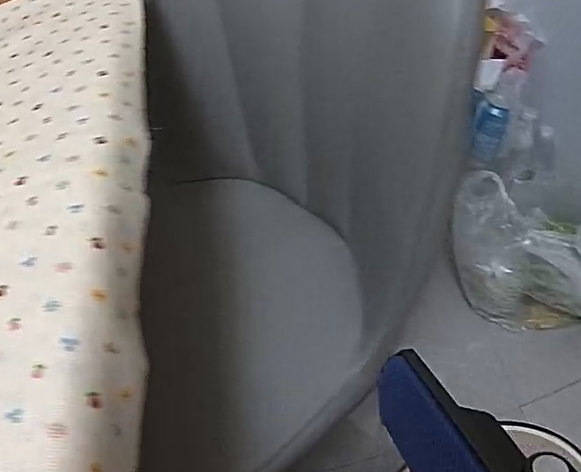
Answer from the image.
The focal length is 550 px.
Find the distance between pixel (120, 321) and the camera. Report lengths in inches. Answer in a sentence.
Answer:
The camera is separated from pixel (120, 321) by 10.1 in.
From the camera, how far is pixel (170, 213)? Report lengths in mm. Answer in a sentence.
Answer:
Pixel (170, 213) sits 690 mm from the camera.
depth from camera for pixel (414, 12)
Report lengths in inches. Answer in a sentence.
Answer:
Pixel (414, 12) is at a depth of 14.3 in.
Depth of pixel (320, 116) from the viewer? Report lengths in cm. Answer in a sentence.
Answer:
Relative to the camera, pixel (320, 116) sits at a depth of 56.8 cm.
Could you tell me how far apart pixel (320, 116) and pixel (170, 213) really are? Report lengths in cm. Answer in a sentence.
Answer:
Pixel (320, 116) and pixel (170, 213) sit about 24.3 cm from each other.
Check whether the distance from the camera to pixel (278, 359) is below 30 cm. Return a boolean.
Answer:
False
